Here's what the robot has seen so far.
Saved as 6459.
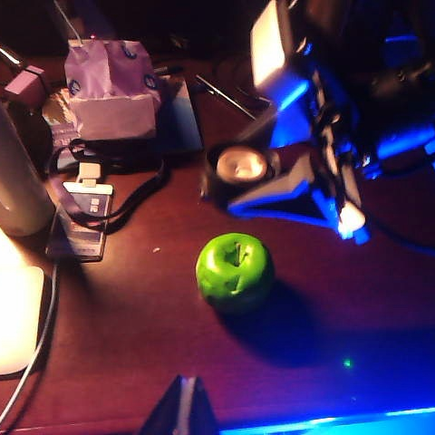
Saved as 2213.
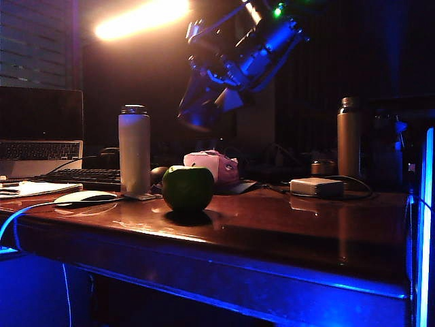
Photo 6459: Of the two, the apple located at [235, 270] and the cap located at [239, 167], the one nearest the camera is the cap.
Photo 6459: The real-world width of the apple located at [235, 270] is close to 7.6 centimeters.
